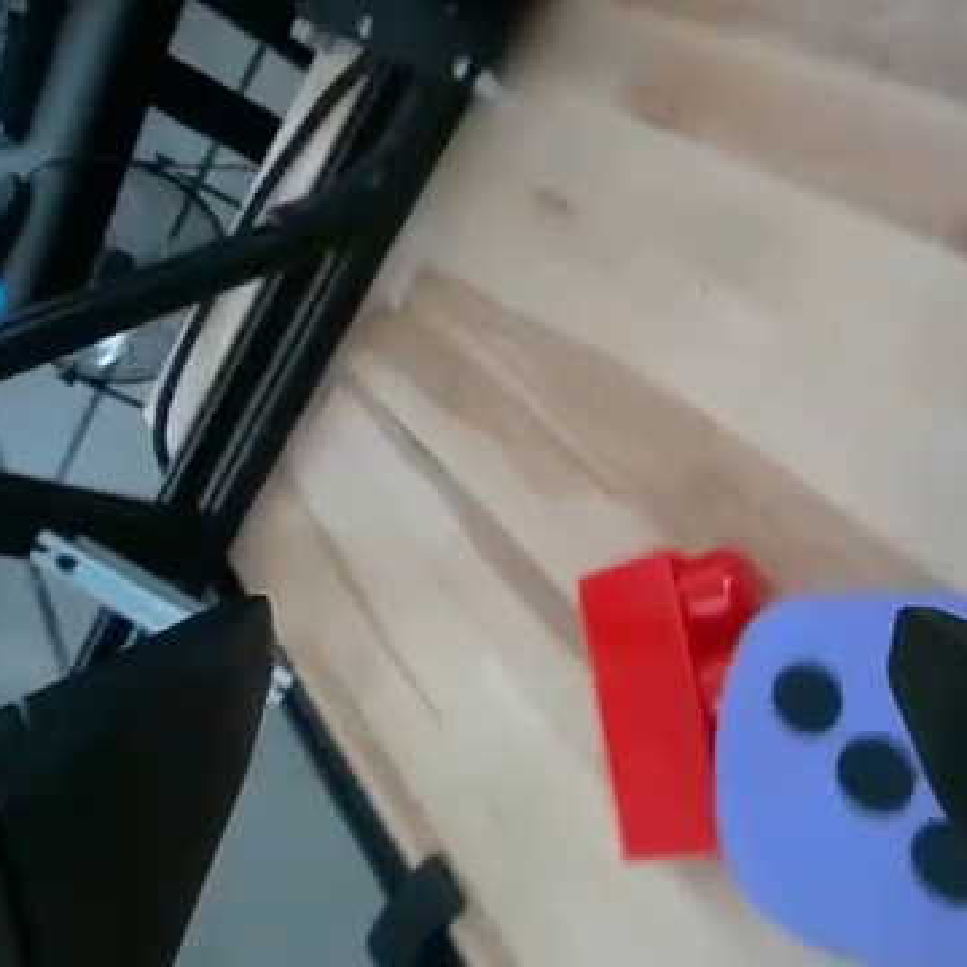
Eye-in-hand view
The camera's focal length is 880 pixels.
Question: Which way, rightward or leftward in the camera's view, must the dice near (866, 780) be slid to knock into the red brick near (664, 694)?
Answer: leftward

Question: From the camera's view, which side of the dice near (866, 780), right or left, is nearer to the gripper?
Answer: left

Question: Which of the dice near (866, 780) or the red brick near (664, 694) would a ball rolled straight from the camera at constant speed take longer to hit, if aimed at each in turn?
Answer: the red brick

